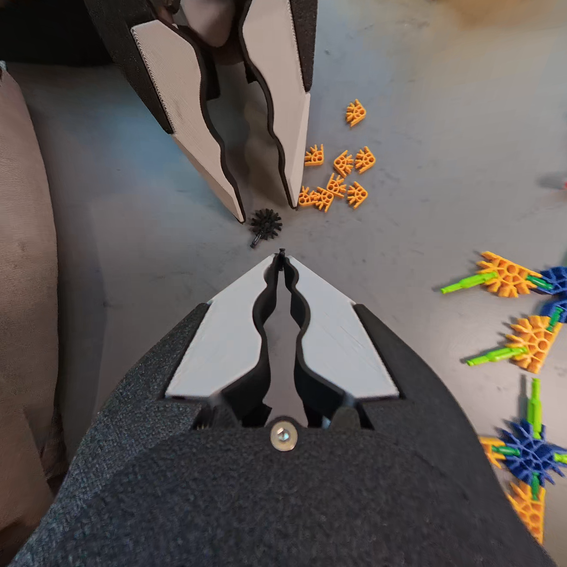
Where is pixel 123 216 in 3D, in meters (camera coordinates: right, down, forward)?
(-0.126, -0.053, 0.188)

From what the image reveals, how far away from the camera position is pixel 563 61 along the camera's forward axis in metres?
0.18

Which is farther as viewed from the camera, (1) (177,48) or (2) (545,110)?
(2) (545,110)

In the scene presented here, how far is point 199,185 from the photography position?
0.613 feet

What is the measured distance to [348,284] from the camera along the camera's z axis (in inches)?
6.85

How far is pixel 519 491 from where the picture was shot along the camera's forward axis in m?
0.15

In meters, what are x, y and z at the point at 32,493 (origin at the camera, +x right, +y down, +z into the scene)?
(-0.160, 0.134, 0.152)

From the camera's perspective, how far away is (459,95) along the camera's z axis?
18.0 centimetres

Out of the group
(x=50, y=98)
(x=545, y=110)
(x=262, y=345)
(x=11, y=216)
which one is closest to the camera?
(x=262, y=345)

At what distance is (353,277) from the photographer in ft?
0.57

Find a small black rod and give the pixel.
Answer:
(281,254)

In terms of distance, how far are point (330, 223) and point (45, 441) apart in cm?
26.1

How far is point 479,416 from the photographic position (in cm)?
16.1

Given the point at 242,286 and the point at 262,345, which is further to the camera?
the point at 242,286

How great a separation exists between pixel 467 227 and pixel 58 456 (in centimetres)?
34.5

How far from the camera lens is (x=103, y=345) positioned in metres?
0.18

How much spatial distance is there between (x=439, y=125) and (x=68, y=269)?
12.07 inches

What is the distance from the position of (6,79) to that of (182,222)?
0.514 ft

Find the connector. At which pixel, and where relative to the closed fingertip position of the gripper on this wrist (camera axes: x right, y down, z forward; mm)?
(265, 227), offset (-13, -28, 27)
